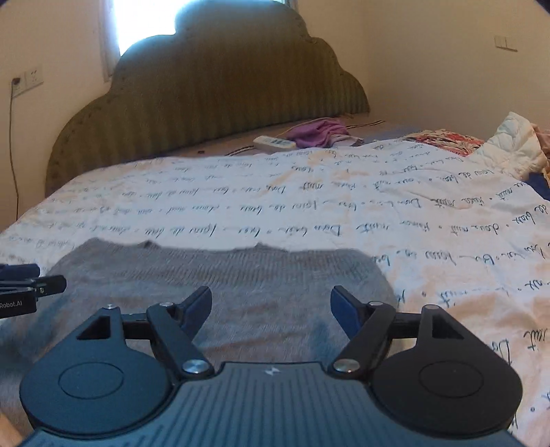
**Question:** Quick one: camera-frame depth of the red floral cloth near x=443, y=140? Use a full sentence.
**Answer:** From the viewpoint of this photo, the red floral cloth near x=443, y=140 is 81.7 centimetres away.

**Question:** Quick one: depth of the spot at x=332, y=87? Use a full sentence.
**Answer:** From the viewpoint of this photo, the spot at x=332, y=87 is 148.6 centimetres away.

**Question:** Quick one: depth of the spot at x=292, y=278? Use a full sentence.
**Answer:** From the viewpoint of this photo, the spot at x=292, y=278 is 24.0 centimetres away.

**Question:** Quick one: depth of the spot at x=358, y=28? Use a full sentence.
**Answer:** From the viewpoint of this photo, the spot at x=358, y=28 is 147.7 centimetres away.

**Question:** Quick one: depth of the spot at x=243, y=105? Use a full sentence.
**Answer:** From the viewpoint of this photo, the spot at x=243, y=105 is 116.3 centimetres away.

